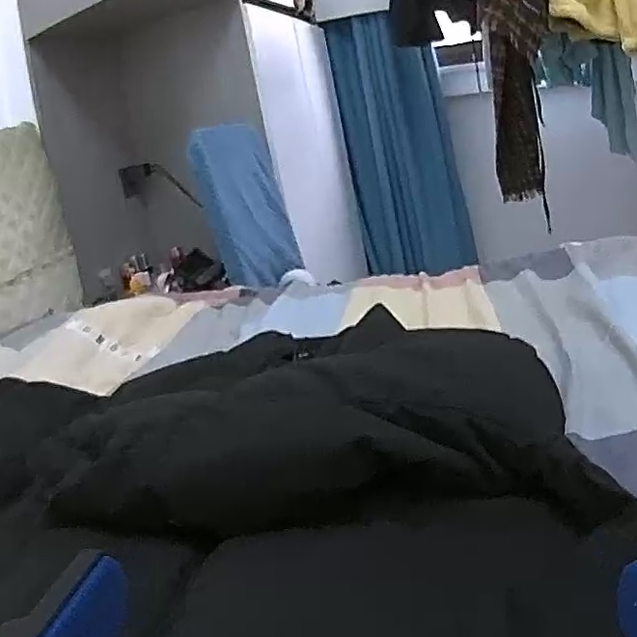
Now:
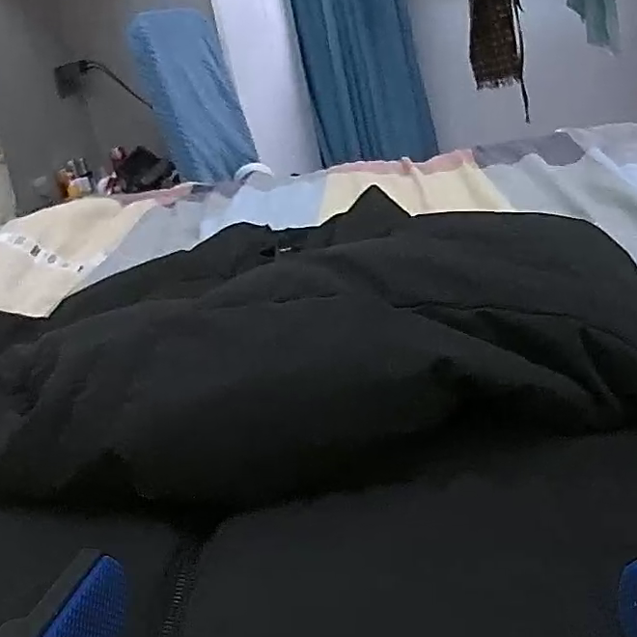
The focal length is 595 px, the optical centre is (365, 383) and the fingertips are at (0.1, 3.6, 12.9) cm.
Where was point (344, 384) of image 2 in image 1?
[303, 453]
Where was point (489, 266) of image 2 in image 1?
[420, 375]
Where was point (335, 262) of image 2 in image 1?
[319, 370]
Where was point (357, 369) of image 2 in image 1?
[312, 443]
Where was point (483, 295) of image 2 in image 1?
[407, 395]
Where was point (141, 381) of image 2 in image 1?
[175, 445]
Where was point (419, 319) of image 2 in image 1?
[357, 412]
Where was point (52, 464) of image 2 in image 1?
[108, 497]
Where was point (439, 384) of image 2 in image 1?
[362, 455]
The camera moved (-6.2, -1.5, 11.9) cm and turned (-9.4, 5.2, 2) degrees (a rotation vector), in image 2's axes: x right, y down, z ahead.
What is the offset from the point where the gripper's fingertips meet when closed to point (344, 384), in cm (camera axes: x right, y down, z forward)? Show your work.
In image 1: (303, 453)
Lens distortion: small
Corrected for the turn = (303, 453) rotated by (9.4, -5.2, -2) degrees = (249, 358)
Shift in x = 249 - 344 = -95 px
Pixels from centre = 249 - 365 = -116 px
Depth = (focal length × move right - pixels from centre × move ahead) / shift = (595 × (-6.2) - (-116) × 11.9) / (-95) = (-3689 - (-1380.4)) / (-95) = -2308.6 / (-95) = 24.3 cm
Right of the camera = (x - centre x) × depth / focal length = (344 - 365) × 24.3 / 595 = -0.9 cm
Down from the camera = (y - centre y) × depth / focal length = (384 - 383) × 24.3 / 595 = 0.0 cm
Offset = (right, down, depth) - fingertips = (-0.9, 0.0, 24.3) - (0.1, 3.6, 12.9) = (-1.0, -3.6, 11.4) cm
Is that point where the fingertips would close? no
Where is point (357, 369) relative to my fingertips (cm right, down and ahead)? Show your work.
In image 1: (312, 443)
Lens distortion: small
Corrected for the turn = (312, 443) rotated by (9.4, -5.2, -2) degrees = (258, 348)
Shift in x = 258 - 357 = -99 px
Pixels from centre = 258 - 365 = -107 px
Depth = (focal length × move right - pixels from centre × move ahead) / shift = (595 × (-6.2) - (-107) × 11.9) / (-99) = (-3689 - (-1273.3)) / (-99) = -2415.7 / (-99) = 24.4 cm
Right of the camera = (x - centre x) × depth / focal length = (357 - 365) × 24.4 / 595 = -0.3 cm
Down from the camera = (y - centre y) × depth / focal length = (369 - 383) × 24.4 / 595 = -0.6 cm
Offset = (right, down, depth) - fingertips = (-0.3, -0.6, 24.4) - (0.1, 3.6, 12.9) = (-0.4, -4.2, 11.5) cm
Is that point where the fingertips would close? no
